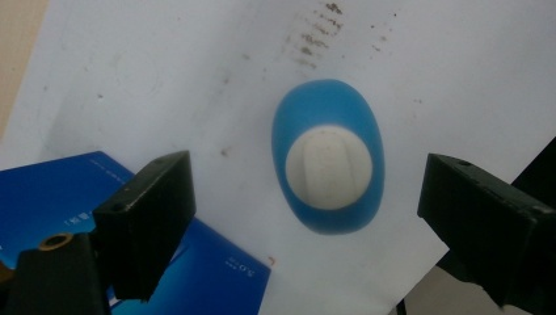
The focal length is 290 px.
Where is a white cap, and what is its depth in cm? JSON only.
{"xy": [328, 168], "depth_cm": 10.1}
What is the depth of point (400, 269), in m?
0.311
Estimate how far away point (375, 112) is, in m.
0.280
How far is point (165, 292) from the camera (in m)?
0.225
